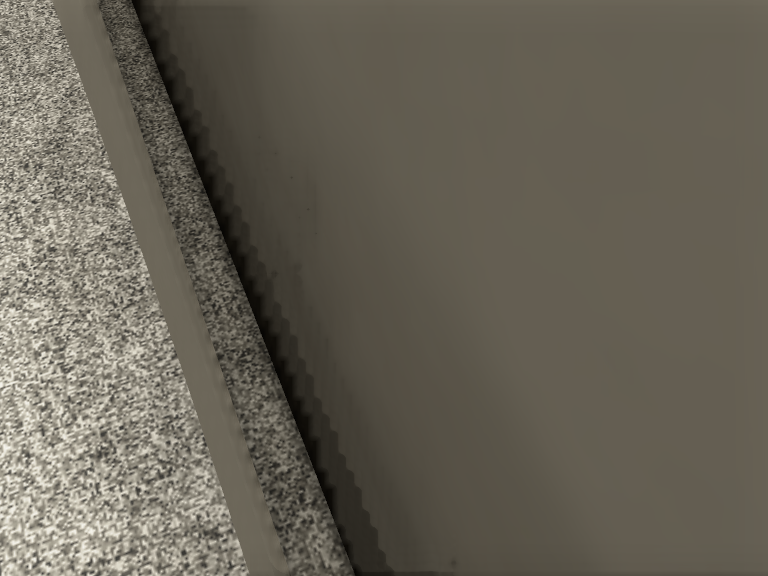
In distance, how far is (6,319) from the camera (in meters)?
1.238

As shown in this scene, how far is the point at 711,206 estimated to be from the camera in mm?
115

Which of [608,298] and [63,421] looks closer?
[608,298]

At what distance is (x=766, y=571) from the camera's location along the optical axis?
5.18 inches

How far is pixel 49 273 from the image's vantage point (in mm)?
1298

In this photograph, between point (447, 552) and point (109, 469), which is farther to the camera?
point (109, 469)

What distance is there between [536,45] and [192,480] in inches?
40.37

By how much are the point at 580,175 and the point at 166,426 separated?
1.067 meters

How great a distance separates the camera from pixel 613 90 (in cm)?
12.9

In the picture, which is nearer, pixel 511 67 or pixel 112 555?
pixel 511 67

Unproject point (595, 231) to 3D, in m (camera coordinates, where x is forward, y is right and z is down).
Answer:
(0.149, 0.043, -0.012)

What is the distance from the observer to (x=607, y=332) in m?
0.157

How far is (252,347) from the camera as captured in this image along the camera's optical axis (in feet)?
3.956

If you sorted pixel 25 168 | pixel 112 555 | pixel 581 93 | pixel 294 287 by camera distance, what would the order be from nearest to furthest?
1. pixel 581 93
2. pixel 294 287
3. pixel 112 555
4. pixel 25 168

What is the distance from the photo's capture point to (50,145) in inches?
59.07

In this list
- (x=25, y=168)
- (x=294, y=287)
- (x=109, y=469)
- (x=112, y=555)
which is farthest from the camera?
(x=25, y=168)

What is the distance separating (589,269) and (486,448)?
124 millimetres

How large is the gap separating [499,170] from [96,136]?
1503mm

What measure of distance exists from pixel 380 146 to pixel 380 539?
1.449 ft

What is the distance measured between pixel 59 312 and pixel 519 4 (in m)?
1.248

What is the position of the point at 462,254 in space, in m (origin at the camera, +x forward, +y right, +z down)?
(0.224, 0.024, -0.010)

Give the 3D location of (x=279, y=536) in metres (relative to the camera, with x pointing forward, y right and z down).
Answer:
(1.018, -0.146, 0.347)

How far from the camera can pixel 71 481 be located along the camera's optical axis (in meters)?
1.065
